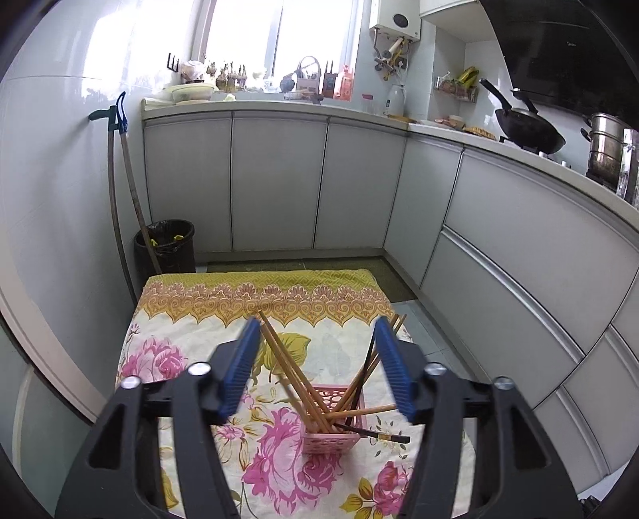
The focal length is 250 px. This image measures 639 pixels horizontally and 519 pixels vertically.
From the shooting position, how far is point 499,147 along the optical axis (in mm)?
546

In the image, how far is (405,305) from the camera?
1.086m

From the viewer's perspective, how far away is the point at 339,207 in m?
1.166

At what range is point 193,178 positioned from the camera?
0.910m

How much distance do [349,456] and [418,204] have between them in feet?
3.322

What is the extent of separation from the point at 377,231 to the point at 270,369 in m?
1.049

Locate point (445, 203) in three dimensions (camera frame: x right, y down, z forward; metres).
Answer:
(0.495, -0.227, 0.862)

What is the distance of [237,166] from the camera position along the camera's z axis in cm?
94.0

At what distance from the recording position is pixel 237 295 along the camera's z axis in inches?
21.12

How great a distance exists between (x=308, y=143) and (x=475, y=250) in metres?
0.785

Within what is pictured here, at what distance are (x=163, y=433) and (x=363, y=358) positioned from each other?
386 mm

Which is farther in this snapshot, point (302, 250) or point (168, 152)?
point (302, 250)

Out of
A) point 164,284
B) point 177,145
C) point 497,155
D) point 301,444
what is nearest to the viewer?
point 301,444

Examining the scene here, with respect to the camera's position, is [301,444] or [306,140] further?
[306,140]

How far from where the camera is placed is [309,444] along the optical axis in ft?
0.824

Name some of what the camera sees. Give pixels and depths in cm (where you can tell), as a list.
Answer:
- flowered cloth [180,359]: 37.0 cm
- pink perforated basket [334,437]: 22.3 cm
- black bin [166,248]: 72.9 cm
- pot [605,148]
- wok [531,128]

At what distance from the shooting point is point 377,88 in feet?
4.334

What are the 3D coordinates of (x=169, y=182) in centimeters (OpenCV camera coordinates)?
(-64.9, -33.8, 88.1)
